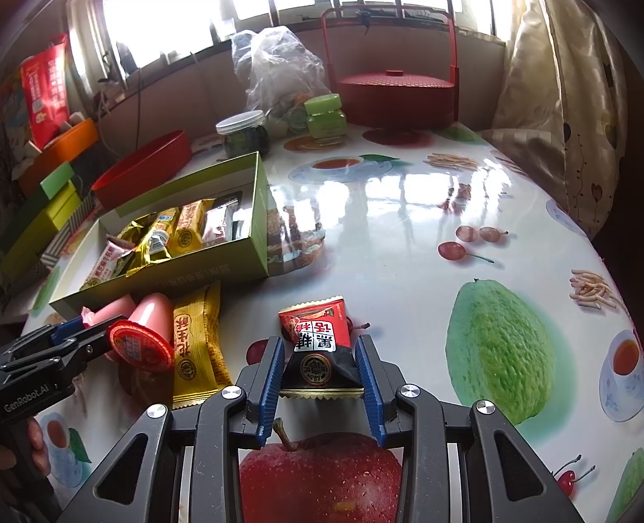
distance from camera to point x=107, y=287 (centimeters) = 14.5
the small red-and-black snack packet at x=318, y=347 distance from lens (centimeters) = 10.8
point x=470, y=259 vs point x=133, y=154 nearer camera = point x=470, y=259
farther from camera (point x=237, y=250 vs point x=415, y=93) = point x=415, y=93
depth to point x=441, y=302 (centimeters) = 13.7
